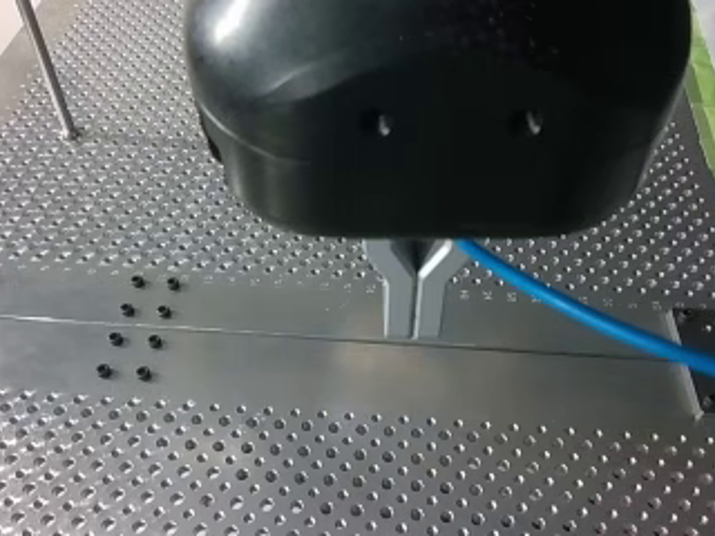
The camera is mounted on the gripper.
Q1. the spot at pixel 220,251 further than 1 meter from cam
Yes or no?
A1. No.

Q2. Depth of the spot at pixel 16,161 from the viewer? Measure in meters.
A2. 0.681 meters.

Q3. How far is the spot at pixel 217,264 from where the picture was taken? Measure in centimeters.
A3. 59.3 centimeters.

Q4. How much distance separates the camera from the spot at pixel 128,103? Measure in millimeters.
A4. 748 millimeters.

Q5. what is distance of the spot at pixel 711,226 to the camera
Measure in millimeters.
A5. 634 millimeters.

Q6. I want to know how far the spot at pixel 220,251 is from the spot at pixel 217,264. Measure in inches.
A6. 0.6 inches.

